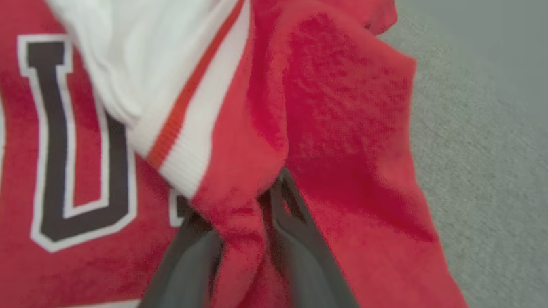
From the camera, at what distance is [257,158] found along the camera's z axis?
0.085 meters

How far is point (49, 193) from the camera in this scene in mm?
81

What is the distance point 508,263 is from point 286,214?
0.111 m

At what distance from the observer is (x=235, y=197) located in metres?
0.079

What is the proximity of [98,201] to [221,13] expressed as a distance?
0.059 meters

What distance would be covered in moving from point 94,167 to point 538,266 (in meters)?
0.174

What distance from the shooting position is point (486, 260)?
0.453ft

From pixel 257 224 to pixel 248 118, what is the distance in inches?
1.09

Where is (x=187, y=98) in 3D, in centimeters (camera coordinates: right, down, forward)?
(-2.1, -1.3, 7.8)

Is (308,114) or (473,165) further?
(473,165)

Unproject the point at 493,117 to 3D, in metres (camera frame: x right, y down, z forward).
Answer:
(0.120, -0.020, 0.197)

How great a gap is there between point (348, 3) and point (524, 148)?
13.9 centimetres

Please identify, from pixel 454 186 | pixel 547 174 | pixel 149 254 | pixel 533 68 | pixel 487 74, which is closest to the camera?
pixel 149 254

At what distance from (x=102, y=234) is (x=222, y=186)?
0.035 m

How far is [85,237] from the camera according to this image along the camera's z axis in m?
0.081

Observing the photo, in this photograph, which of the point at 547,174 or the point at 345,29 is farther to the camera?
the point at 547,174

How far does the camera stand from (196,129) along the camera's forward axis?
0.255 ft

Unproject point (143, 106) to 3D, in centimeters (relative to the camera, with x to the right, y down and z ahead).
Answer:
(-3.0, -1.1, 7.5)

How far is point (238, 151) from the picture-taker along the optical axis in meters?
0.082

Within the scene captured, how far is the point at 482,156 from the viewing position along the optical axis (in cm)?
17.1

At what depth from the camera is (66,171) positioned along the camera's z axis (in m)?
0.084

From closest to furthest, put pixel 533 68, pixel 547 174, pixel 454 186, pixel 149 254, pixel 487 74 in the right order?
pixel 149 254 < pixel 454 186 < pixel 547 174 < pixel 487 74 < pixel 533 68
